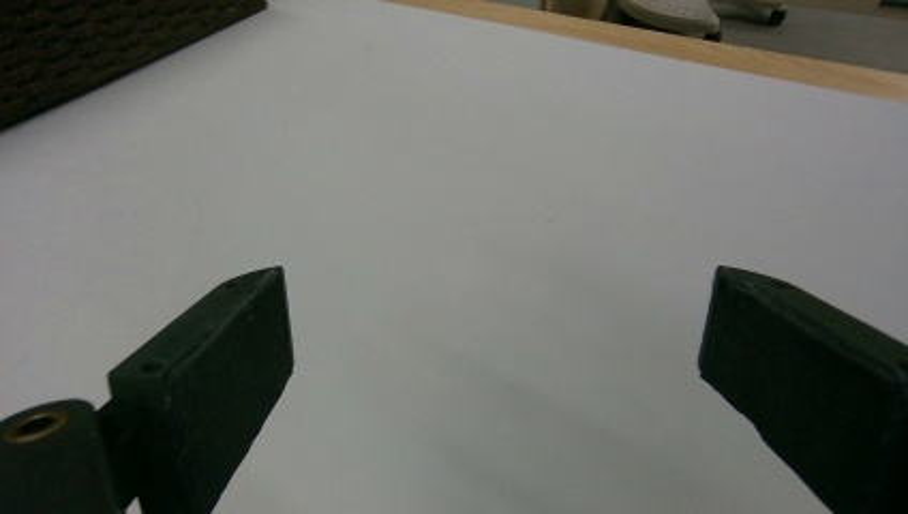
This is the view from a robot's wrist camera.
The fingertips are 0.090 m off the tabletop.
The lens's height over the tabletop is 0.178 m.
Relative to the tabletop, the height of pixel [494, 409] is 0.000 m.
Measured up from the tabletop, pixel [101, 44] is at 0.032 m.
